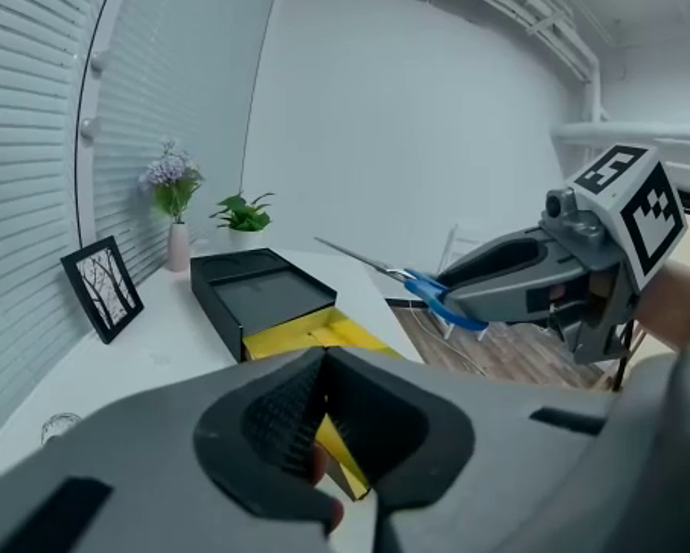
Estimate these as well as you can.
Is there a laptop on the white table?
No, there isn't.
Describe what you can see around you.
I see a white table against a wall with white blinds, holding a framed picture of trees, a pink vase of purple flowers, a leafy green plant in a white pot and a black box with a yellow drawer. On the right, another gripper with black-and-white markers holds a pair of scissors with blue handles. Part of a wood-look floor shows beyond the table.
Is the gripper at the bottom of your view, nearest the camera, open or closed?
It looks nearly closed.
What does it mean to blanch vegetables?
Boil them briefly, then cool them in ice water.
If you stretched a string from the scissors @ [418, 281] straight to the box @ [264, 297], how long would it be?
0.312 meters
